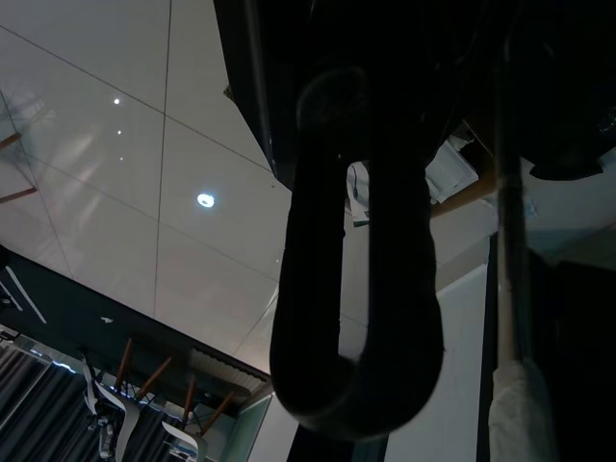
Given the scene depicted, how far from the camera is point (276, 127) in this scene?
6.9cm

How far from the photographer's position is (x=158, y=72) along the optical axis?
89.3 centimetres

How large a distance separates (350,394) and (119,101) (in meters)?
1.138

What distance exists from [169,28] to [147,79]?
0.526 ft

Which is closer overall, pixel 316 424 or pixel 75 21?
pixel 316 424

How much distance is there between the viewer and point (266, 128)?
70mm

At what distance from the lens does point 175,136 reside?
40.78 inches

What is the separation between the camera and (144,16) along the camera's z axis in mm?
803

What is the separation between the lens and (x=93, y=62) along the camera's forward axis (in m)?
0.928

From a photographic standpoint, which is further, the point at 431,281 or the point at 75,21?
the point at 75,21

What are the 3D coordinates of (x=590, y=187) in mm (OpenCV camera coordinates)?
(601, -109, 796)

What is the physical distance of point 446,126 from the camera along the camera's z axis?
0.226 ft

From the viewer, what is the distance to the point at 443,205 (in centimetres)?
77.9

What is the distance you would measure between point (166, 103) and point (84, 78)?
234 mm

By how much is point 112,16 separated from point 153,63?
0.385ft

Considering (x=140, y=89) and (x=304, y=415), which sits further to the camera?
(x=140, y=89)

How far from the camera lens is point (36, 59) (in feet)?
3.200

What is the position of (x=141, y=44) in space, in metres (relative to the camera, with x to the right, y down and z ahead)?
(-0.377, -0.440, 0.852)

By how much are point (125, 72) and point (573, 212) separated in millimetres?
1104

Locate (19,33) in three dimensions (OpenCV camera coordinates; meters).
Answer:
(-0.711, -0.509, 0.932)

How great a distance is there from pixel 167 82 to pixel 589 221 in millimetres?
1031
